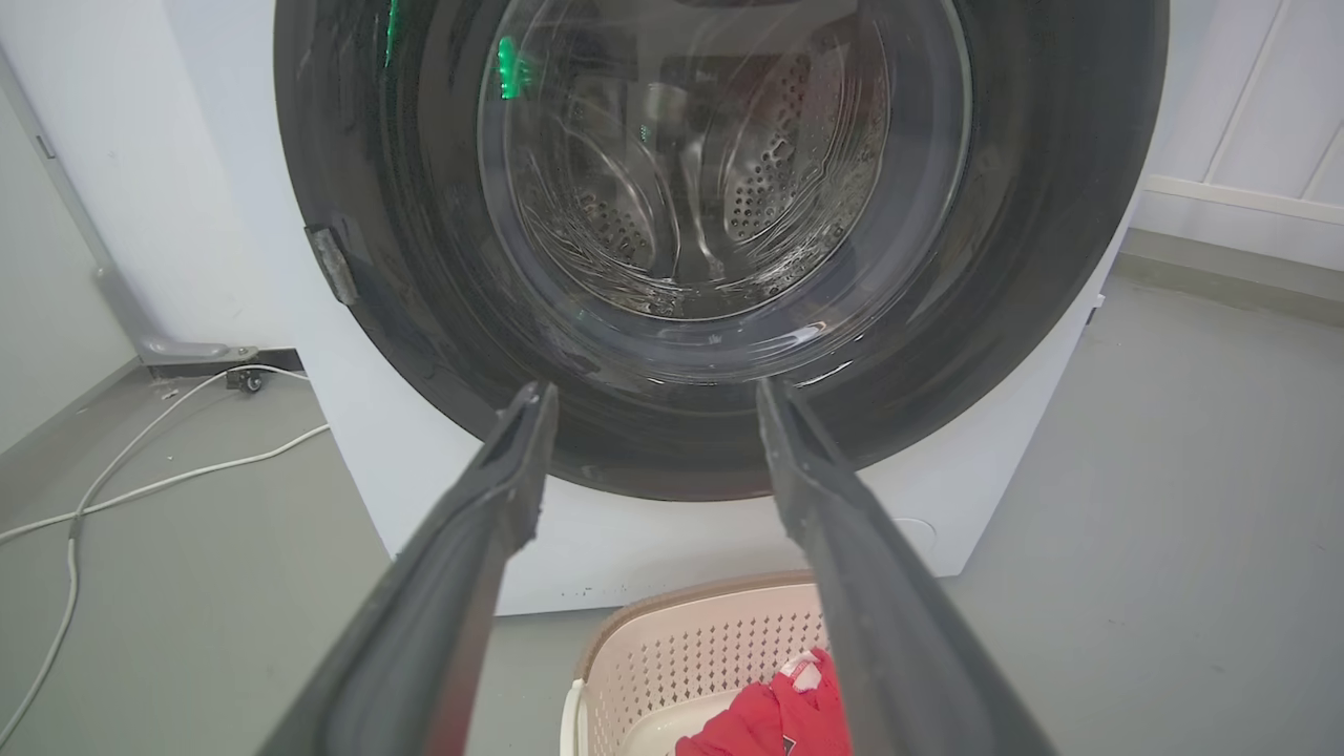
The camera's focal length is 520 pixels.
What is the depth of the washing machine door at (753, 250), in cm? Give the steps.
Actual size ≈ 48.8 cm
Opposite edges: (313, 250), (1099, 250)
Size in the image = 1099 - 313 = 786 px
Distance from the camera = focal length × actual size / size in the image = 520 × 48.8 / 786 = 32.3 cm
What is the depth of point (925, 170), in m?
0.36
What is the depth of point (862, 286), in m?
0.41
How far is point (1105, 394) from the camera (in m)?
0.94
